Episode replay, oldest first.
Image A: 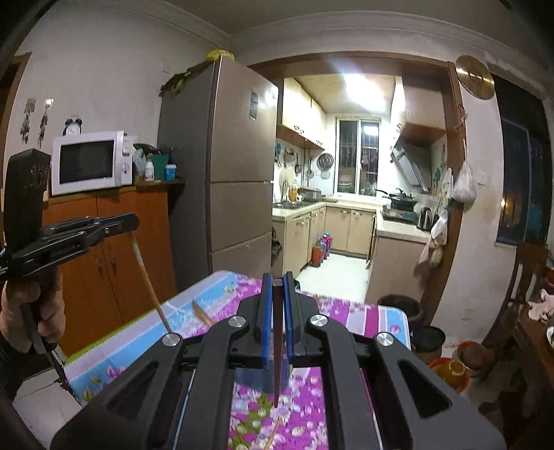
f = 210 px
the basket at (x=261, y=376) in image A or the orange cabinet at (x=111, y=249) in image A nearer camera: The basket.
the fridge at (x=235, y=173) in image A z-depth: 1.076 metres.
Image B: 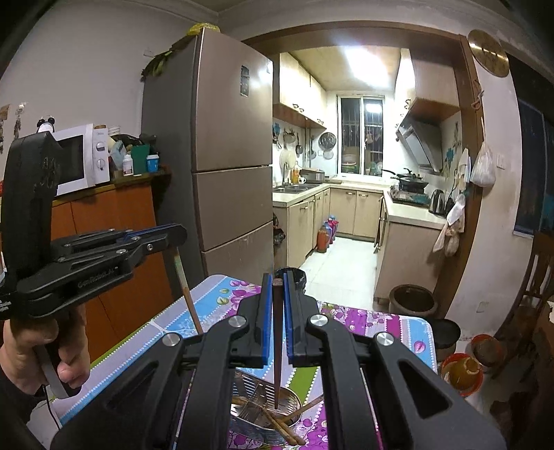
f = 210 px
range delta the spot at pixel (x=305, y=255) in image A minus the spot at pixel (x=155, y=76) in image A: 1.551 metres.
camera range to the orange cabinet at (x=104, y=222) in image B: 0.652 metres.
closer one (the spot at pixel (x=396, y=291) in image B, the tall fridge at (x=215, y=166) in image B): The tall fridge at (x=215, y=166) in image B.
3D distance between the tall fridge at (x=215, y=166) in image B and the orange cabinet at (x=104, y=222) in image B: 0.539 metres.
